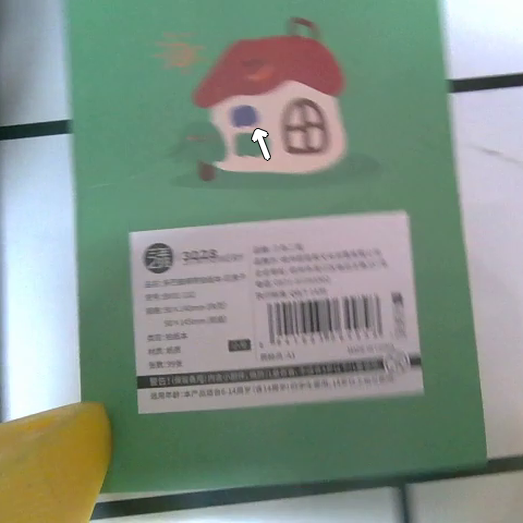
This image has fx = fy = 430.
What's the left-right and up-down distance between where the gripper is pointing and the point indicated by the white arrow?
Left by 0.015 m / up by 0.055 m

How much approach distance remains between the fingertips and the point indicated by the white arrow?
0.038 m

